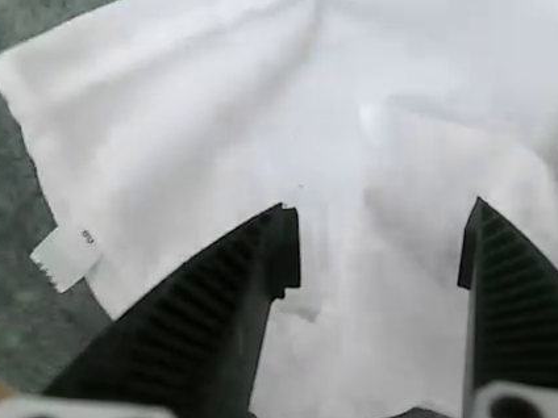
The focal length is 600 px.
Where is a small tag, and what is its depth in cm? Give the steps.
Pixel: (67, 254)
Edges: (50, 234), (84, 274)
Size in the image = sqrt((84 - 50)^2 + (274 - 234)^2) = 52 px
Real size: about 1.7 cm
Depth = focal length * real size / size in the image = 600 * 1.7 / 52 = 19.6 cm
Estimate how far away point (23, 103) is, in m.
0.18
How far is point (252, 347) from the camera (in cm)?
10.9
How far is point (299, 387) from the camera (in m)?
0.20
